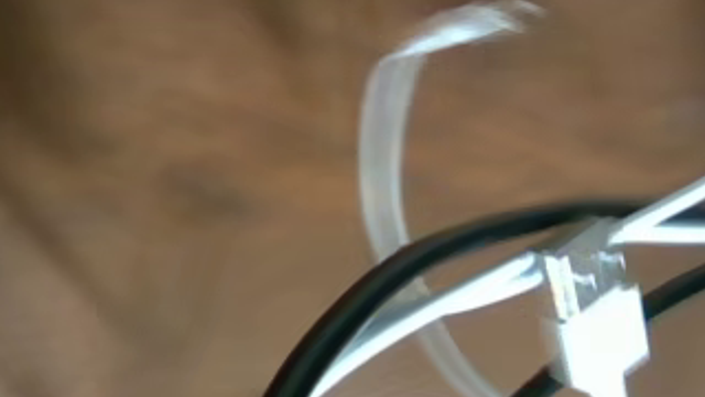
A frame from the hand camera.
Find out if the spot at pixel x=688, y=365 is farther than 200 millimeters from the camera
Yes
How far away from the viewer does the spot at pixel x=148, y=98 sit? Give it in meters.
0.153 meters or so.
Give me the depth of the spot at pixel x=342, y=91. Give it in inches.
Depth: 7.9 inches.
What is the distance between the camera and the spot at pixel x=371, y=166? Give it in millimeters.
It's roughly 214 millimeters from the lens.
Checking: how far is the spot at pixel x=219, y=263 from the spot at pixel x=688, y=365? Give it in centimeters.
Around 37.6 centimeters, point to point.
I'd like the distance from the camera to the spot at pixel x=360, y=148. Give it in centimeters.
The camera is 20.9 centimeters from the spot at pixel x=360, y=148.
